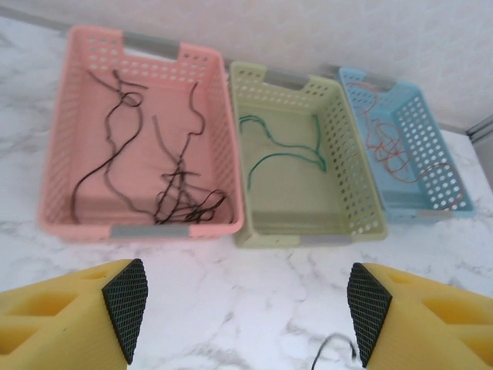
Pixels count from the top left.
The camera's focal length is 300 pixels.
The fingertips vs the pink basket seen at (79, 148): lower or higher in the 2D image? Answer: Lower
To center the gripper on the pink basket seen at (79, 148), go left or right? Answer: Left
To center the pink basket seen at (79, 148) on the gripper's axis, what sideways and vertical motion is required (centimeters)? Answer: 23.1 centimeters to the left, 8.2 centimeters down
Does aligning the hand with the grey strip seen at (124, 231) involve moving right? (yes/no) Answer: No
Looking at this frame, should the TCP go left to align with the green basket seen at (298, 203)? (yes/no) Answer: No
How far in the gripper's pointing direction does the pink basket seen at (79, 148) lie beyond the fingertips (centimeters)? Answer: 30.3 centimeters
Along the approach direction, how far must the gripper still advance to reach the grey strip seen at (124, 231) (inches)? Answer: 6.7 inches
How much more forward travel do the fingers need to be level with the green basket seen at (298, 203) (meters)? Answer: 0.345 meters
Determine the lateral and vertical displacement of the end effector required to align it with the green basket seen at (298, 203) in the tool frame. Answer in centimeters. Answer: 7.9 centimeters to the right, 19.4 centimeters down
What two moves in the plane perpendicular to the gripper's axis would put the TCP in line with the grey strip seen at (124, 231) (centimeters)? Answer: 12.7 centimeters to the left, 11.7 centimeters down
